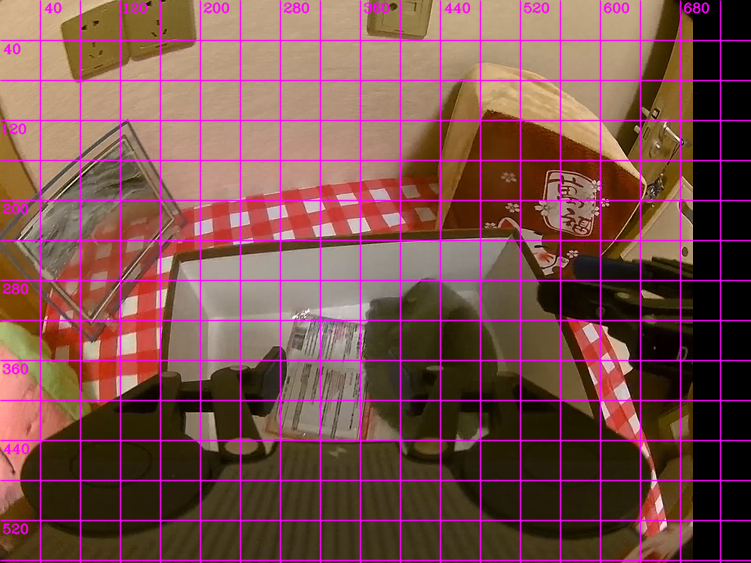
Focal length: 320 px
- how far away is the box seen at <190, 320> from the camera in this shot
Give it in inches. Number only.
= 11
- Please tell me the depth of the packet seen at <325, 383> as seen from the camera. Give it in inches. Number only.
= 12
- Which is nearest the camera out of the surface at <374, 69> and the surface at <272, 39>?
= surface at <272, 39>
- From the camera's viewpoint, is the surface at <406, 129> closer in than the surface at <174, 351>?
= No
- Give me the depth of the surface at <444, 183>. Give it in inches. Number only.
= 16
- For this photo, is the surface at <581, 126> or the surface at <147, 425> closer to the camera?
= surface at <147, 425>
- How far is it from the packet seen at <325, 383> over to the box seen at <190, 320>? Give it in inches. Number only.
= 6
